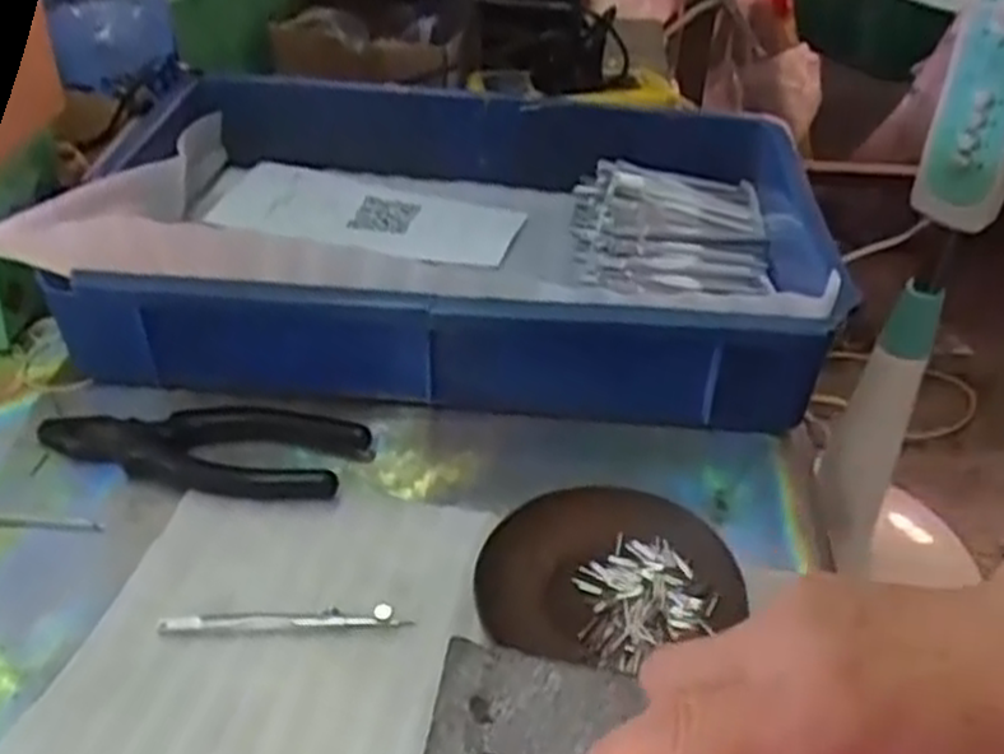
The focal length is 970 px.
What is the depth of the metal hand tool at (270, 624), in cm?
42.2
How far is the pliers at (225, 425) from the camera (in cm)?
49.1
